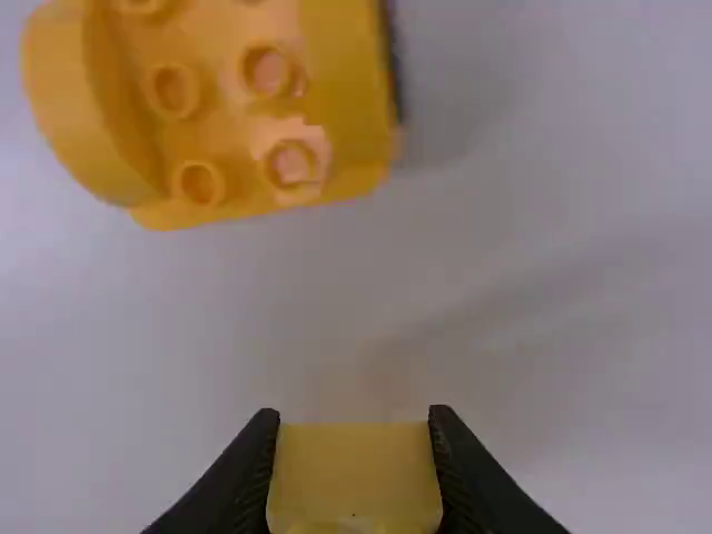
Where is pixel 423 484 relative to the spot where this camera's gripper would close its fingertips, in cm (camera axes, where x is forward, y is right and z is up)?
(-1.4, 1.2, -0.5)

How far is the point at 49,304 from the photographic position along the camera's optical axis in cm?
11.3

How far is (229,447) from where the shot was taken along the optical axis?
74 mm

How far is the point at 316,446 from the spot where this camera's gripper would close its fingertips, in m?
0.01

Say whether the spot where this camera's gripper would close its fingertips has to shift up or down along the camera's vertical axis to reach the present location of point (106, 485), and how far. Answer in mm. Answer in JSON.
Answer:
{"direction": "down", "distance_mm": 32}

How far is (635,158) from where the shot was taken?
92 millimetres

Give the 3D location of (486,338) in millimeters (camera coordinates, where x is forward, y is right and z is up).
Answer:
(108, 32, -17)

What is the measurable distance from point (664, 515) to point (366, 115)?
0.14 m

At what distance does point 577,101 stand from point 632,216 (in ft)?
0.09

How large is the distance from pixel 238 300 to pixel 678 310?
0.11 m

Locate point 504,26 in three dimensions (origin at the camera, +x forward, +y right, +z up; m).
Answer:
(0.085, 0.029, 0.048)

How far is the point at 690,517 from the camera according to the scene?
12.4cm

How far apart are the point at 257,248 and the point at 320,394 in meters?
0.04

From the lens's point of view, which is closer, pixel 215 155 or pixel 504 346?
pixel 215 155

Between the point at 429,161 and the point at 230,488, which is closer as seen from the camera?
the point at 230,488

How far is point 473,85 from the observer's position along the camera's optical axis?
0.291 ft

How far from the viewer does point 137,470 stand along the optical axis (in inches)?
5.18

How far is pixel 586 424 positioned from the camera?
0.379 ft

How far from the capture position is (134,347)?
0.381 ft

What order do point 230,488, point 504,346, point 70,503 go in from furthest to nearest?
1. point 70,503
2. point 504,346
3. point 230,488

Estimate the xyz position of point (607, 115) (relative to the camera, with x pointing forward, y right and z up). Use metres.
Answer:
(0.089, 0.052, 0.032)

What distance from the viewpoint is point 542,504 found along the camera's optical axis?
0.13 m

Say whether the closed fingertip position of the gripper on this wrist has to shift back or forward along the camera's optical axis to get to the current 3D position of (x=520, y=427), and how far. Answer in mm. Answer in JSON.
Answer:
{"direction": "forward", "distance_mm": 22}

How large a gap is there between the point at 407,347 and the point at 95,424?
3.71 inches

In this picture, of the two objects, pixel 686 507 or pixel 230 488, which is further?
pixel 686 507

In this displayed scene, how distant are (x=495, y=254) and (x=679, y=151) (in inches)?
1.68

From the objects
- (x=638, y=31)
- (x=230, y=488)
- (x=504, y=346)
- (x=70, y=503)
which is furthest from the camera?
(x=70, y=503)
